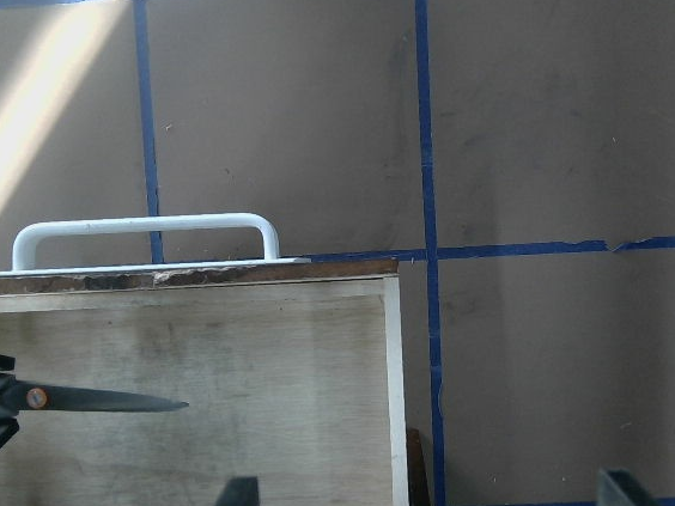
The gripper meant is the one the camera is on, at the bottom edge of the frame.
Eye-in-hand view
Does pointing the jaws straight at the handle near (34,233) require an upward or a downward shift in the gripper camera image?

up

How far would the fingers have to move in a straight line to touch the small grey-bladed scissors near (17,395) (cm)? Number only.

24.9

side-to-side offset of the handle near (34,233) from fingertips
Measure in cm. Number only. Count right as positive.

-23.2

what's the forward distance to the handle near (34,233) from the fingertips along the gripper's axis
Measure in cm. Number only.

19.1

